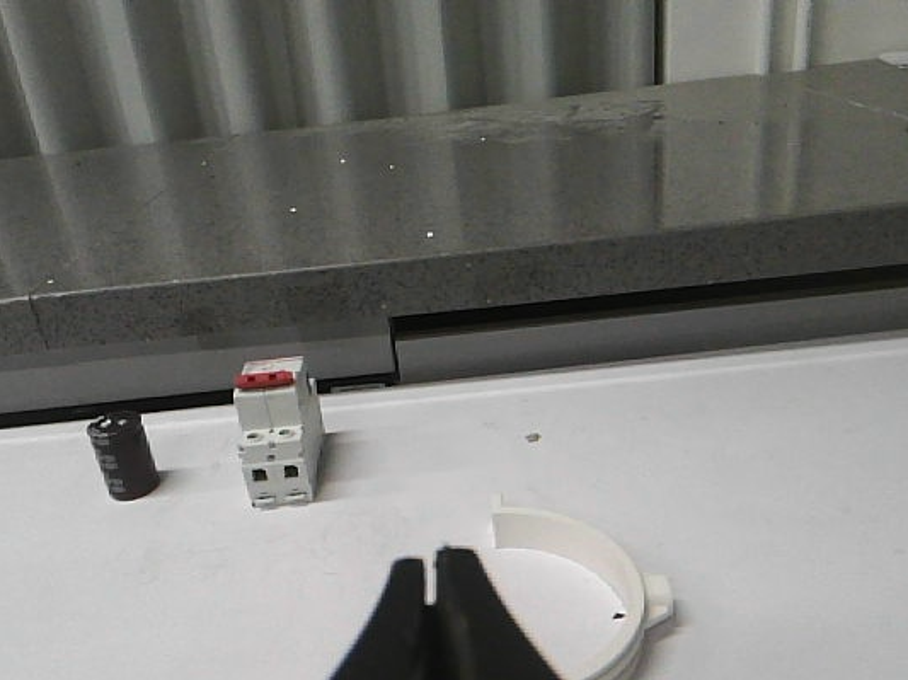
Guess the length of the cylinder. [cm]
About 5.2 centimeters, I think.
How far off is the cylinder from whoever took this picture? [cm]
It's 48.6 centimeters away.
